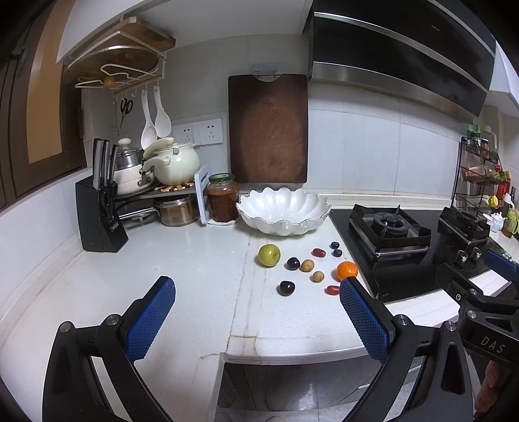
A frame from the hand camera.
If I'm looking through this camera, how far away is the white bowl?
[A] 1410 mm
[B] 984 mm
[C] 480 mm
[D] 687 mm
[D]
Estimate the green apple's real width, not how big it looks in the image.
[A] 49 mm
[B] 10 mm
[C] 5 mm
[D] 22 mm
[A]
Looking at this photo, what's the depth of the desk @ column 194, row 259?
[A] 258 mm
[B] 459 mm
[B]
